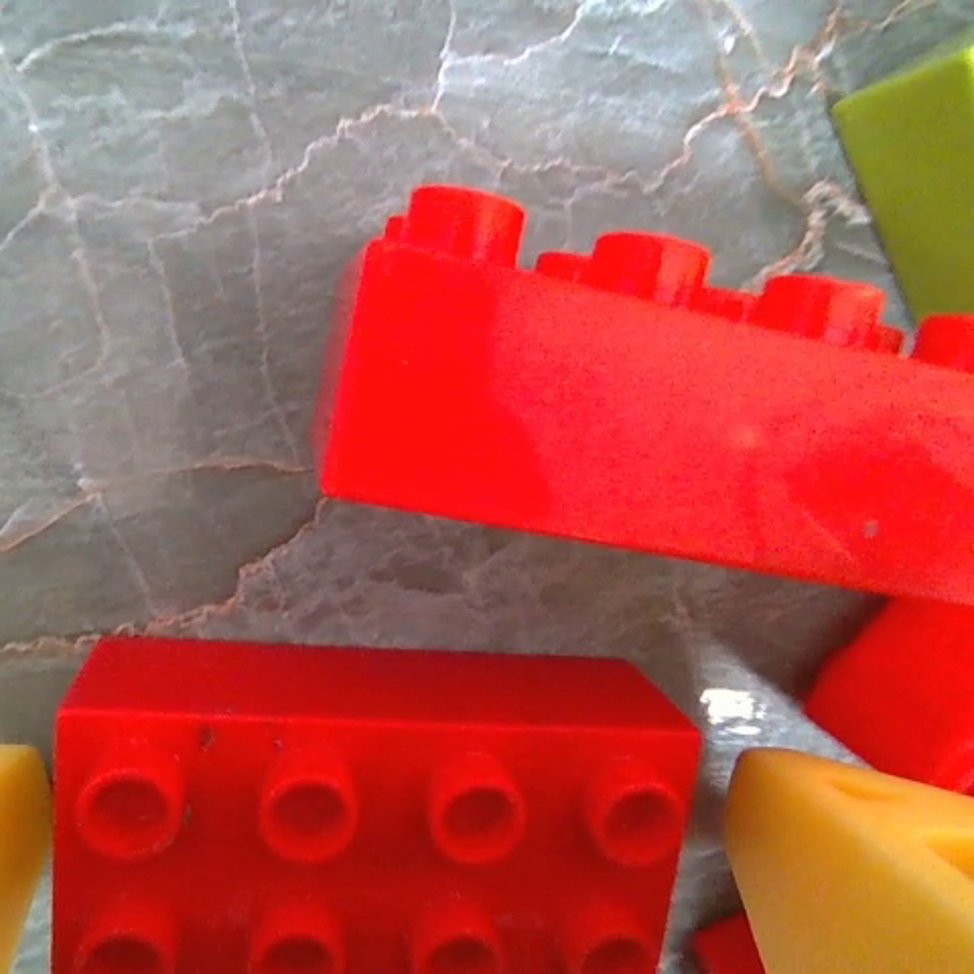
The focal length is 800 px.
What vertical correction in the tool frame aligns the tool tip with the studs-up red brick? Answer in a sentence. -> Shift 1.3 cm up to line up.
what depth is the studs-up red brick at
Answer in a sentence. -> I'd say 7.7 cm.
